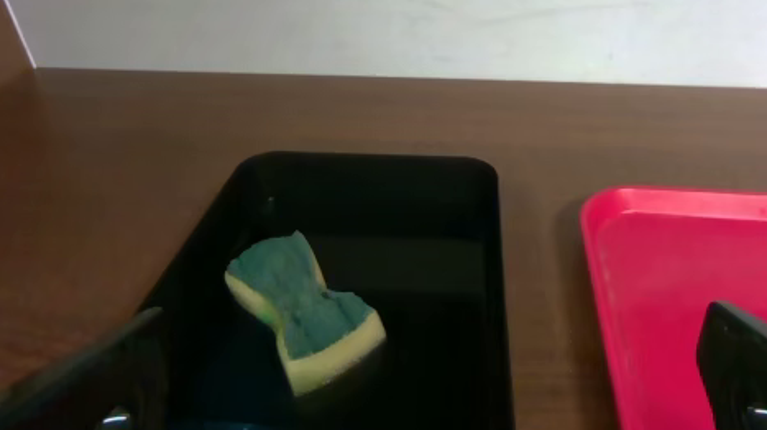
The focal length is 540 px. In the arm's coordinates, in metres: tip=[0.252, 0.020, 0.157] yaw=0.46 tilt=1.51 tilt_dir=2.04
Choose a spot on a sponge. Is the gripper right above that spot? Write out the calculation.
Sponge: at (329, 329)
Where the gripper would land: below the image
Offset right in the image ≈ -0.055 m
Offset up in the image ≈ 0.122 m
Image right, in the arm's axes = (cos(yaw), sin(yaw)) = (cos(0.46), sin(0.46)) = (0.896, 0.444)
Image up, in the arm's axes = (-sin(yaw), cos(yaw)) = (-0.444, 0.896)
Move = offset right × image right + offset up × image up = -0.055 × (0.896, 0.444) + 0.122 × (-0.444, 0.896) = (-0.103, 0.085) m
New position = tip + move = (0.252, 0.020) + (-0.103, 0.085) = (0.149, 0.105) m
Length of the move = √((-0.103)² + 0.085²) = 0.134 m
Lined up (within 0.02 m)? 0.134 ≥ 0.02, so no
